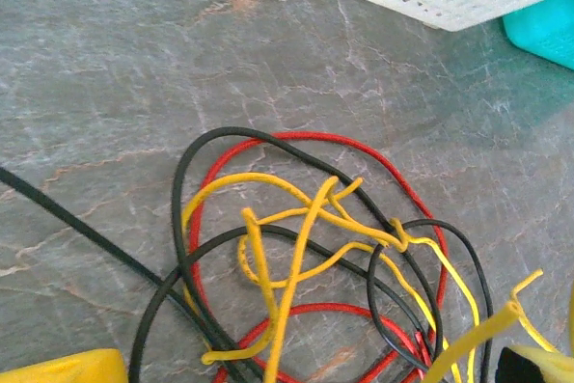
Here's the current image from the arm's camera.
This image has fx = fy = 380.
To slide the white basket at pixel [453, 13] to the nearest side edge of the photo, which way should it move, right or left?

Right.

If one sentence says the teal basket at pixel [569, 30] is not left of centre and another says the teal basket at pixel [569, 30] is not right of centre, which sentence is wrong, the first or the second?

The second.

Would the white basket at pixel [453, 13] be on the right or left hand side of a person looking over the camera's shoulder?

Right.

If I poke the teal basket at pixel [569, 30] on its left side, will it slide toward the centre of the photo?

No.

